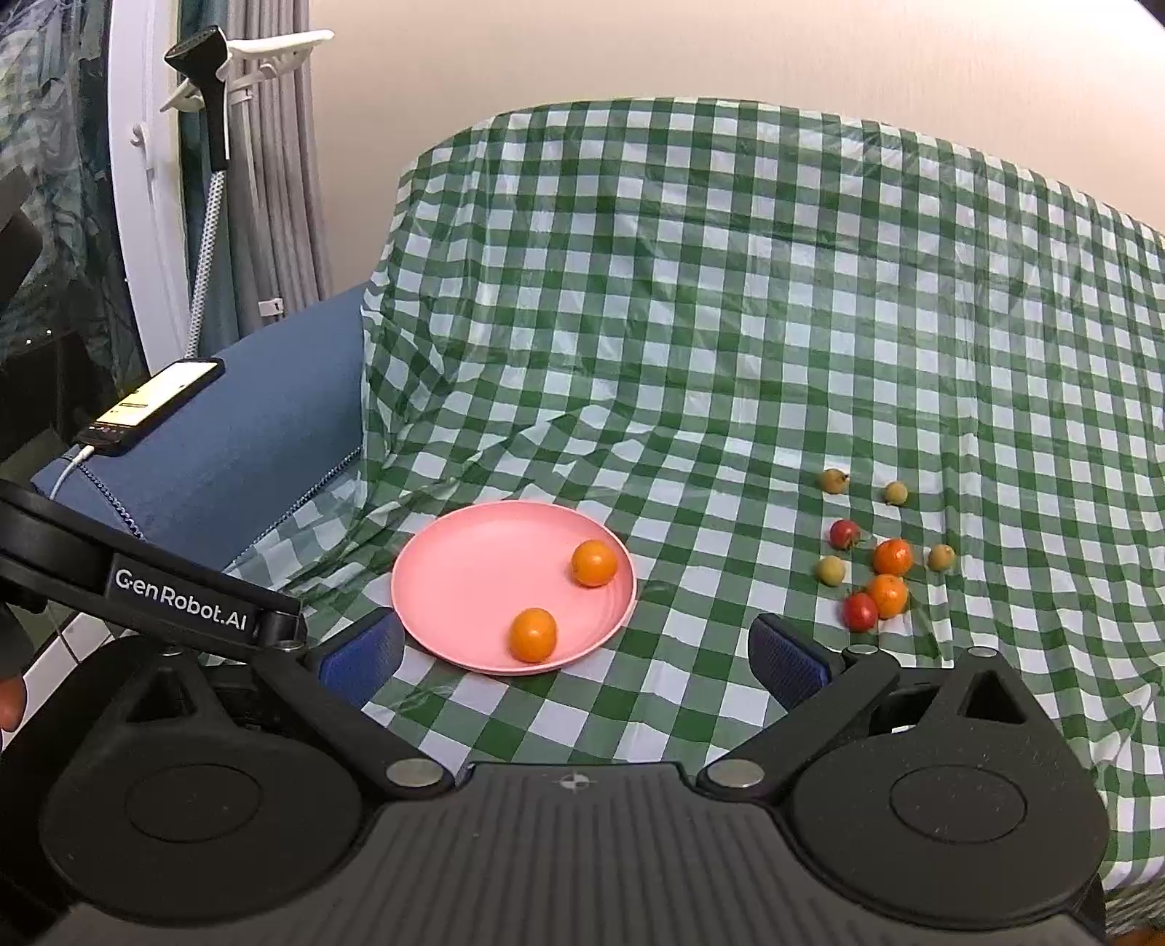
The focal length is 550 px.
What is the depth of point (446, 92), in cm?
79.7
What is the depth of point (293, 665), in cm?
8.1
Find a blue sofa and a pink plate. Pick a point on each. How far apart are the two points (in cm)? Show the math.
Blue sofa: pixel (255, 436), depth ≈ 42.4 cm
Pink plate: pixel (466, 582), depth ≈ 44.7 cm
Gap across the image ≈ 23.1 cm
Depth gap = 44.7 - 42.4 = 2.3 cm
Total distance = sqrt(gap across the image^2 + depth gap^2) = sqrt(23.1^2 + 2.3^2) = 23.2 cm
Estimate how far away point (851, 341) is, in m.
0.62
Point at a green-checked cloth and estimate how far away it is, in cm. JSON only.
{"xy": [728, 327], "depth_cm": 66.5}
